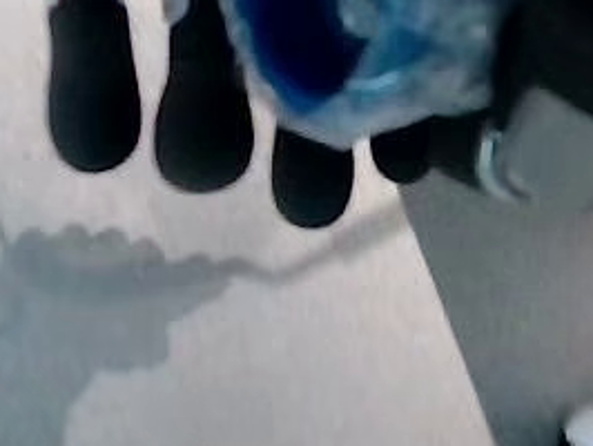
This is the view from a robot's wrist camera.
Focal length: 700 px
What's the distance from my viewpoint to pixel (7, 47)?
375 mm.

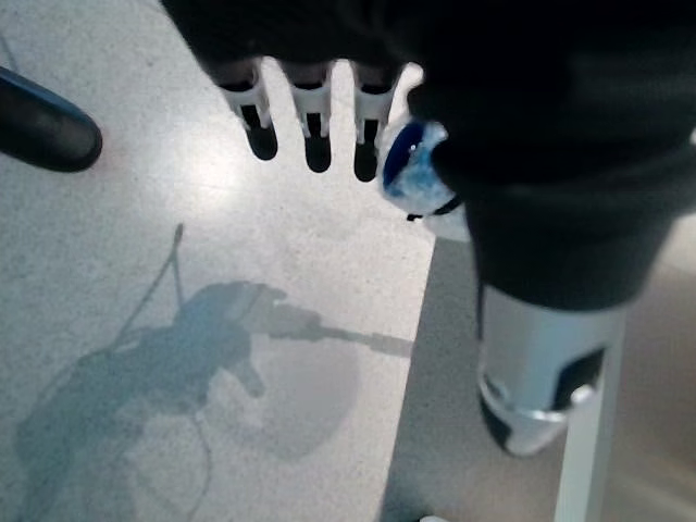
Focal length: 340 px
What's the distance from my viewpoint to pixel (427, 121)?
67 mm.

